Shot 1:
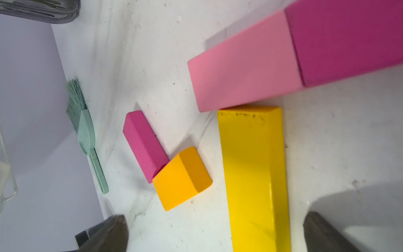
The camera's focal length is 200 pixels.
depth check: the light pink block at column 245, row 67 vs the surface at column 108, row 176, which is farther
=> The surface at column 108, row 176.
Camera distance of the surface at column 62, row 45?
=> 15.9 inches.
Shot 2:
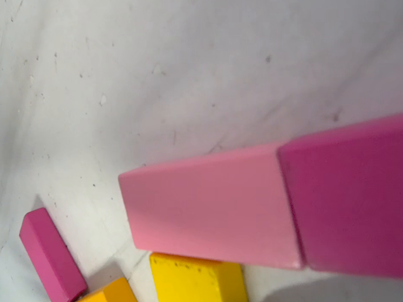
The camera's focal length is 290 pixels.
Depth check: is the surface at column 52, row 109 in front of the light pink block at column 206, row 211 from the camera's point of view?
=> No.
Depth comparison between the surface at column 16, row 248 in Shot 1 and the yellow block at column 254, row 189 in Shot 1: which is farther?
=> The surface at column 16, row 248 in Shot 1.
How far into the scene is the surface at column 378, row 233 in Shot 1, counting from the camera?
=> 3.0 inches.
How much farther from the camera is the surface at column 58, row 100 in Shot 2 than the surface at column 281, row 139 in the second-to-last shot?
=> 2.0 inches.
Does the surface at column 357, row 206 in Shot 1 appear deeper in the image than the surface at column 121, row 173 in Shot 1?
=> No.
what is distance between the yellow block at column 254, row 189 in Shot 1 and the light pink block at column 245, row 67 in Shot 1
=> 2.1 inches.
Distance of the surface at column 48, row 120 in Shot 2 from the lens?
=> 6.1 inches.
